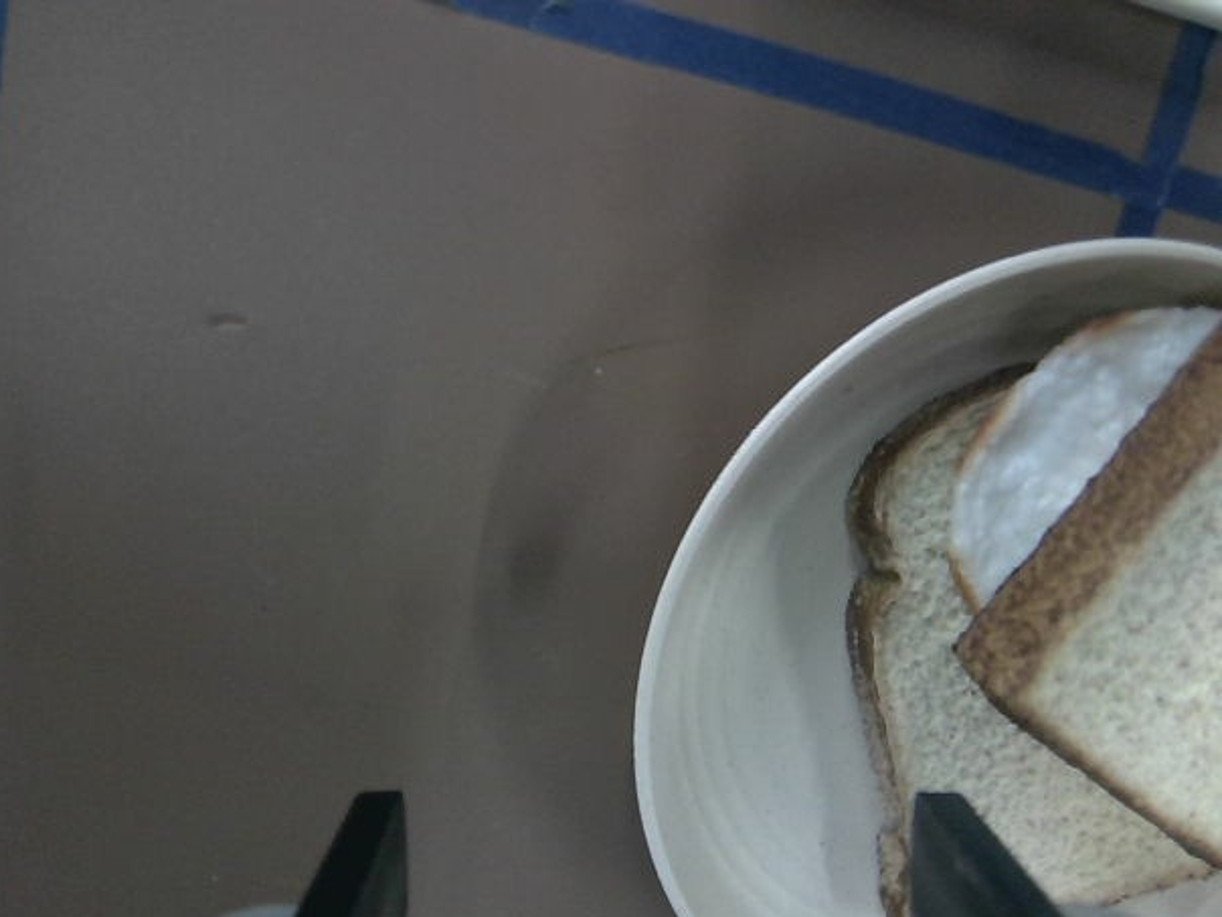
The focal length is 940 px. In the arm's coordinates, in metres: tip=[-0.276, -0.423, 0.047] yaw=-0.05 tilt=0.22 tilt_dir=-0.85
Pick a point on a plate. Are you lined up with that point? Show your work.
Plate: at (737, 709)
Spot straight below the gripper: (597, 681)
Error right in the picture ≈ 0.032 m
Error up in the picture ≈ -0.007 m
Picture right, in the arm's axes = (cos(yaw), sin(yaw)) = (cos(-0.05), sin(-0.05)) = (0.999, -0.050)
Picture up, in the arm's axes = (-sin(yaw), cos(yaw)) = (0.050, 0.999)
Move = error right × picture right + error up × picture up = 0.032 × (0.999, -0.050) + (-0.007) × (0.050, 0.999) = (0.032, -0.009) m
Target = tip + move = (-0.276, -0.423) + (0.032, -0.009) = (-0.244, -0.432) m
Length of the move = √(0.032² + (-0.009)²) = 0.033 m
Lined up (within 0.02 m)? 0.033 ≥ 0.02, so no
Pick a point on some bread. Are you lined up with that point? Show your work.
Bread: at (1123, 608)
Spot straight below the gripper: (597, 681)
Error right in the picture ≈ 0.091 m
Error up in the picture ≈ 0.032 m
Picture right, in the arm's axes = (cos(yaw), sin(yaw)) = (cos(-0.05), sin(-0.05)) = (0.999, -0.050)
Picture up, in the arm's axes = (-sin(yaw), cos(yaw)) = (0.050, 0.999)
Move = error right × picture right + error up × picture up = 0.091 × (0.999, -0.050) + 0.032 × (0.050, 0.999) = (0.093, 0.027) m
Target = tip + move = (-0.276, -0.423) + (0.093, 0.027) = (-0.183, -0.396) m
Length of the move = √(0.093² + 0.027²) = 0.097 m
Lined up (within 0.02 m)? 0.097 ≥ 0.02, so no
